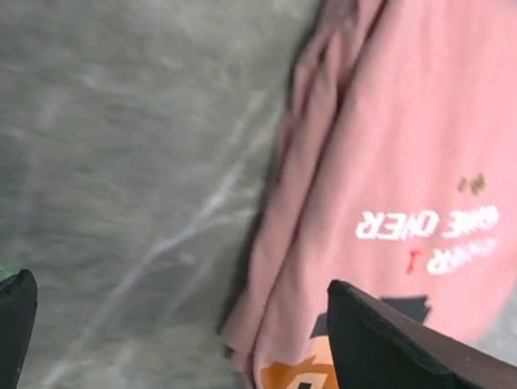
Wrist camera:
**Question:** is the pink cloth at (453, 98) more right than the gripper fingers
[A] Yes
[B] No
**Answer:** A

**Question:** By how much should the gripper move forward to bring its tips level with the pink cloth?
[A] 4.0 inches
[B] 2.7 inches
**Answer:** A

